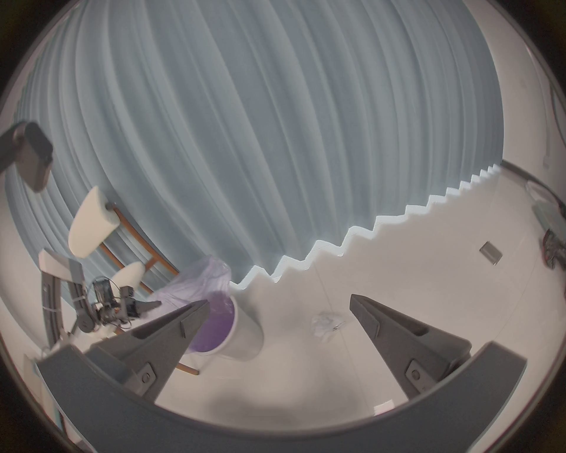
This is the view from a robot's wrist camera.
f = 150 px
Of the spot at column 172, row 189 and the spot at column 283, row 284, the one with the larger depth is the spot at column 283, row 284.
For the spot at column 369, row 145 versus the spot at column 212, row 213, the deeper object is the spot at column 212, row 213.
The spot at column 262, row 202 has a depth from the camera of 61.6 centimeters.
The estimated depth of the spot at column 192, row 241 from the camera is 67.6 centimeters.
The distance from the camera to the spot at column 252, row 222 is 63.0 centimeters.
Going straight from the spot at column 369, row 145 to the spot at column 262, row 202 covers 46.6 centimeters.
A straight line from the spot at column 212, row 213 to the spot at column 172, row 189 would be 19.6 centimeters long.
